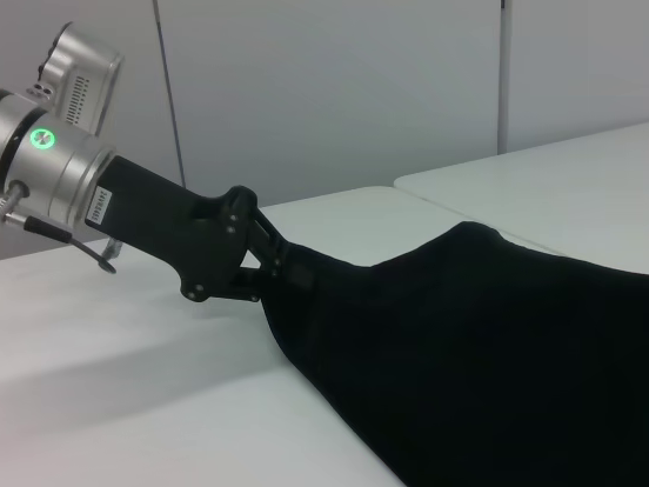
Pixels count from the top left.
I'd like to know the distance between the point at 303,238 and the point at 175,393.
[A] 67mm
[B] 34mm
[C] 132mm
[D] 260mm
D

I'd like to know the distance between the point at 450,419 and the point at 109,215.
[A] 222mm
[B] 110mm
A

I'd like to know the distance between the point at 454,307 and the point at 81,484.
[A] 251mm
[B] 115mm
A

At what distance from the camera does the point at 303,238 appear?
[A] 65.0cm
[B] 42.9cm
A

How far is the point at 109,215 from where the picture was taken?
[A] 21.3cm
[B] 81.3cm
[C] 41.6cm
C

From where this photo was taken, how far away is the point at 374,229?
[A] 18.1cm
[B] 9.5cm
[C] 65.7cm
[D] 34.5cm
C

